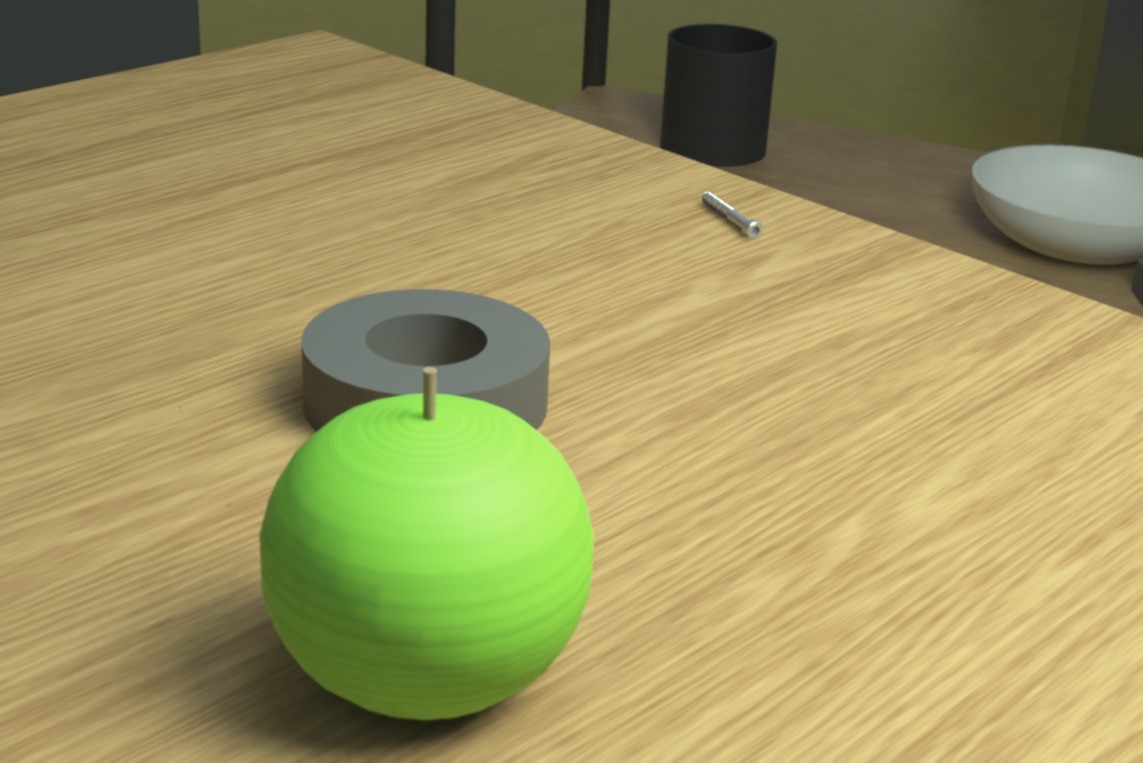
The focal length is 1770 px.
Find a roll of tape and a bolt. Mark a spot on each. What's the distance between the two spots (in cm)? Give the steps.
Roll of tape: at (424, 340), depth ≈ 48.3 cm
Bolt: at (734, 216), depth ≈ 59.7 cm
Offset in the image plane ≈ 10.5 cm
Depth offset = 59.7 - 48.3 = 11.4 cm
Distance = √(offset in the image plane² + depth offset²) = √(10.5² + 11.4²) = 15.5 cm
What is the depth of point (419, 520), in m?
0.32
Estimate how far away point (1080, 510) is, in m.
0.44
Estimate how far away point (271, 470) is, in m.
0.44
